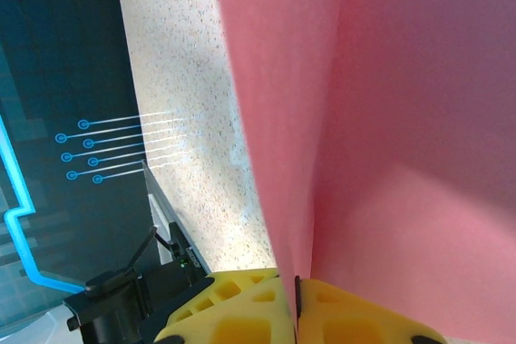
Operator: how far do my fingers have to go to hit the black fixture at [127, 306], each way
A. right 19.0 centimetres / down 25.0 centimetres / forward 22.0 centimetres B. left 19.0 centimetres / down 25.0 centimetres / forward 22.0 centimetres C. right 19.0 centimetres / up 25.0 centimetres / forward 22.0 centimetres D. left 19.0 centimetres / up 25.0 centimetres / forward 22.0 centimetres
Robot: B.
